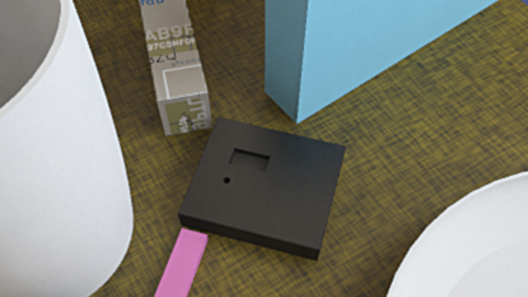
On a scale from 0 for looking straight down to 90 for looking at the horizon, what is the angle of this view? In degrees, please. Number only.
36

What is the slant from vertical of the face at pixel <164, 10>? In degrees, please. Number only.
90

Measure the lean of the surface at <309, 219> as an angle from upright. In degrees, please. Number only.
90

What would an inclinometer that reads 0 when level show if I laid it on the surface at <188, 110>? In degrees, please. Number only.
90

